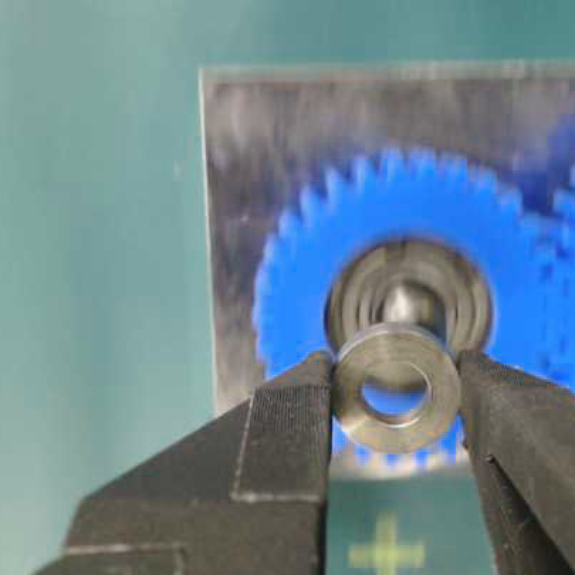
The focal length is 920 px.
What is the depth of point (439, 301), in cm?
18.8
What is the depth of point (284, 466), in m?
0.101
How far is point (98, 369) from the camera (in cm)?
25.8
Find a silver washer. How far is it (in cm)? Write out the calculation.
Position in the image: (386, 347)
Edges: (396, 322), (396, 453)
Apparent size = 453 - 322 = 131 px
True size ≈ 2.4 cm
Depth = focal length · true size / apparent size = 920 · 2.4 / 131 = 16.9 cm
